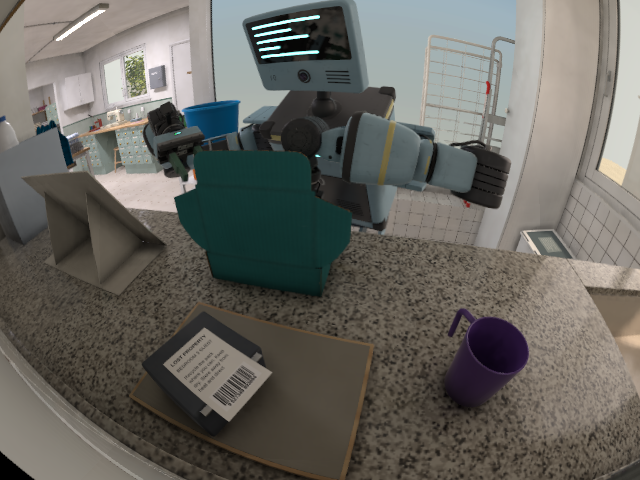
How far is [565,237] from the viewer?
4.351 feet

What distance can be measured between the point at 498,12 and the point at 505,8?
0.077m

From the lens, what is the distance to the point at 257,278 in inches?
20.32

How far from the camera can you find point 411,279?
548mm

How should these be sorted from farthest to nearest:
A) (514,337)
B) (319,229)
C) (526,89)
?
(526,89)
(319,229)
(514,337)

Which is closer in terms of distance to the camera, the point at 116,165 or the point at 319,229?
the point at 319,229

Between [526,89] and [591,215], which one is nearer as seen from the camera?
[591,215]

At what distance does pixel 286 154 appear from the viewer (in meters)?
0.373

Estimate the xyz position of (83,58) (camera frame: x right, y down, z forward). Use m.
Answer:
(-4.769, -3.660, 3.358)

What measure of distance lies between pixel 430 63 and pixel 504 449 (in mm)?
2123

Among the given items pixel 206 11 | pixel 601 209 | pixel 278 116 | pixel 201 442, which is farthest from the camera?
pixel 206 11

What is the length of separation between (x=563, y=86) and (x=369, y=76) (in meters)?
1.318

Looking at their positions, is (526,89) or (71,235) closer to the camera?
(71,235)

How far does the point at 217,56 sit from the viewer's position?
185.5 cm

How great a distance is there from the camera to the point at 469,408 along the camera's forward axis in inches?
12.16

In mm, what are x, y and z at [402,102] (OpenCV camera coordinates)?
(602, -1003, 1821)

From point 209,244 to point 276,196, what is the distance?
0.590 ft

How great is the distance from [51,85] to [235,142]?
7.611 metres

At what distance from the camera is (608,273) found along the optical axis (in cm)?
52.3

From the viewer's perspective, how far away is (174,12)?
9.391 feet

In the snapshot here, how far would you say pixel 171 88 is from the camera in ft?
11.775

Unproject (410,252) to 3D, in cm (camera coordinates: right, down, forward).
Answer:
(20.9, 2.9, 62.6)

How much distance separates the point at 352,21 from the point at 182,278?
635 mm
